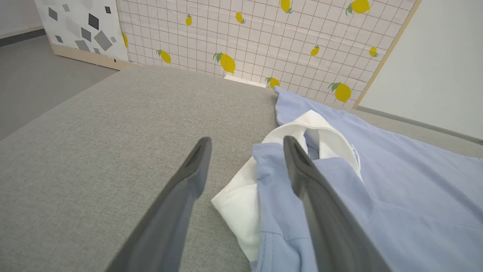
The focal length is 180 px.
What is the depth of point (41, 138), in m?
0.237
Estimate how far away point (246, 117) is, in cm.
32.1
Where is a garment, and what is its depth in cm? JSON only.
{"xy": [416, 210], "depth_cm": 22.8}
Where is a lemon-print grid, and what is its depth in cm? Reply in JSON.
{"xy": [269, 44], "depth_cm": 83.6}
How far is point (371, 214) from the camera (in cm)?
21.4
